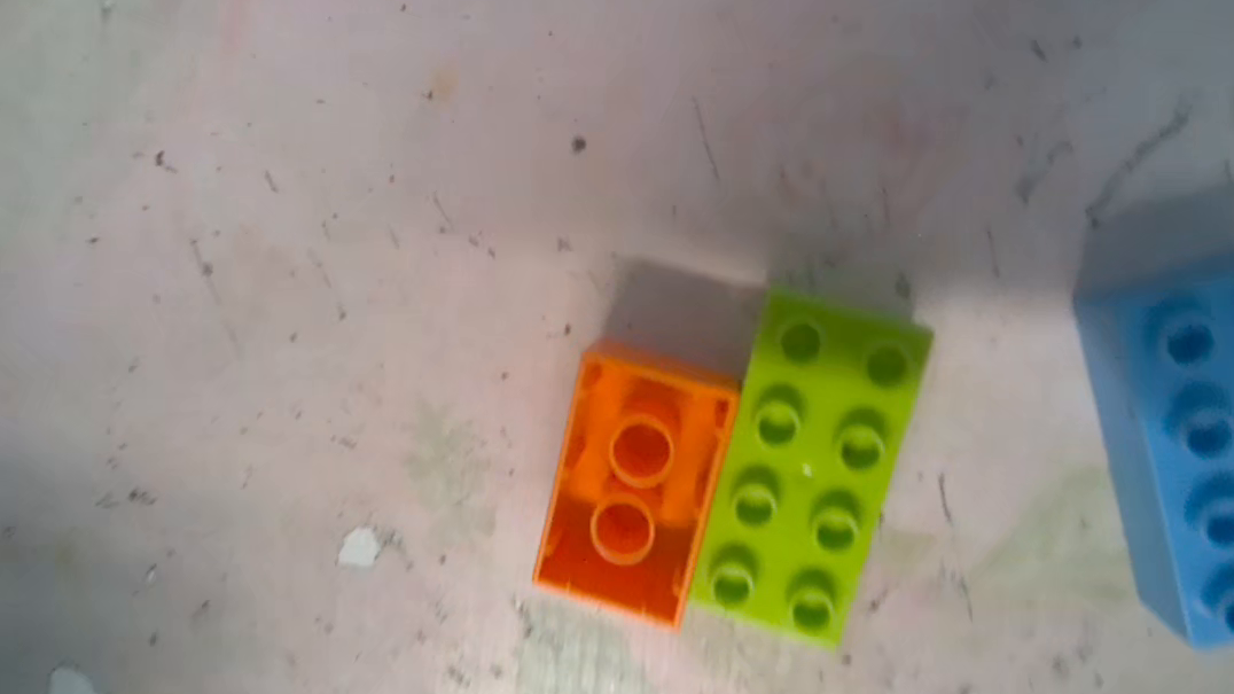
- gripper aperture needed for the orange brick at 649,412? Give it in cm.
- 3.2 cm
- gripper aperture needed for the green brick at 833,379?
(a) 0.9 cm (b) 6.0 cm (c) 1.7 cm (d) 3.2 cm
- d
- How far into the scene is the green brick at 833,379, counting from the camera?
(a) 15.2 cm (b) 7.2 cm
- a
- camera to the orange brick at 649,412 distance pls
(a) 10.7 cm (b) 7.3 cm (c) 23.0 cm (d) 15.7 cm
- d
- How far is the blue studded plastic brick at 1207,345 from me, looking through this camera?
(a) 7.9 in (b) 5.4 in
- b
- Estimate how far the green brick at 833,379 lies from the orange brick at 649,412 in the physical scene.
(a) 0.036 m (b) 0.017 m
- a
